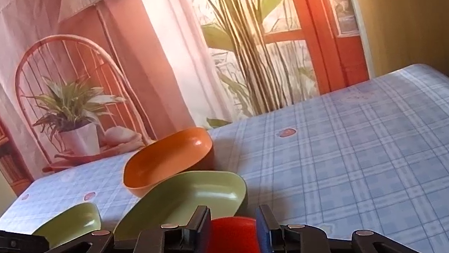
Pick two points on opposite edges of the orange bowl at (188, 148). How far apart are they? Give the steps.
Actual span ≈ 16.0 cm
Edges: (123, 178), (212, 144)
Span in the image = √((212 - 123)² + (178 - 144)²) = 95 px
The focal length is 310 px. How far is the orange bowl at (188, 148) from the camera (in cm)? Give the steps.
Depth = focal length × actual span / span in the image = 310 × 16.0 / 95 = 52.2 cm
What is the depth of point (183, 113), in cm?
74.0
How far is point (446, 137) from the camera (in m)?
0.315
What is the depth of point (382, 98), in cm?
46.5
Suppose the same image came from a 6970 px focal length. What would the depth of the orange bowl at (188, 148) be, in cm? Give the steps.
Depth = focal length × actual span / span in the image = 6970 × 16.0 / 95 = 1173.9 cm
